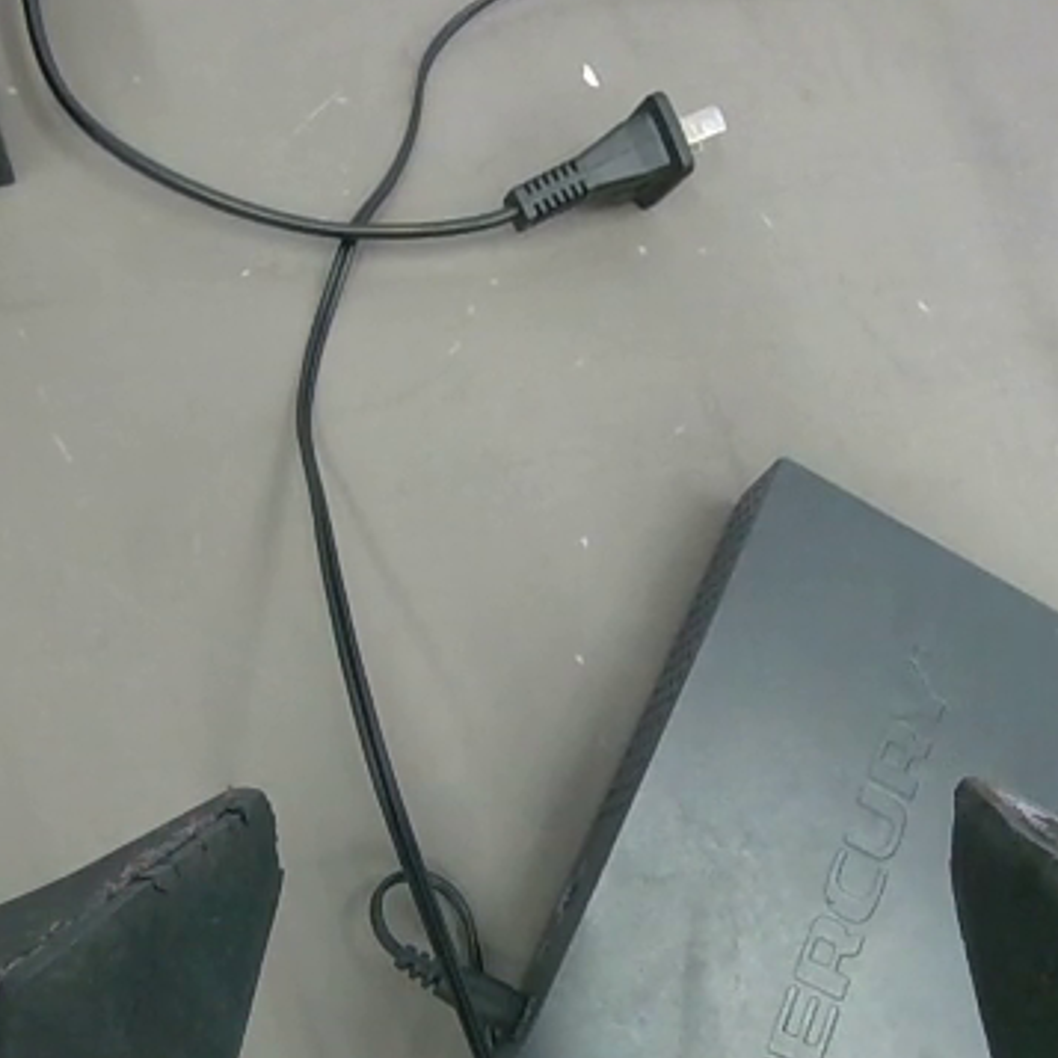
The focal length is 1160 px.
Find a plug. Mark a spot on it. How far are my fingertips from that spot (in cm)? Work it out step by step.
Where the fingertips would meet: pixel (609, 815), depth ≈ 14.9 cm
Plug: pixel (635, 161), depth ≈ 26.6 cm
Ahead = object depth - fingertip depth = 26.6 - 14.9 = 11.7 cm
Right of the fingertips ≈ 0.7 cm
Down from the fingertips ≈ -13.5 cm
Straight-line distance = sqrt(ahead^2 + right^2 + down^2) = sqrt(11.7^2 + 0.7^2 + (-13.5)^2) = 17.9 cm
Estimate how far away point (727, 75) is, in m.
0.309
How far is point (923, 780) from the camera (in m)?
0.240
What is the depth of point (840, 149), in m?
0.312
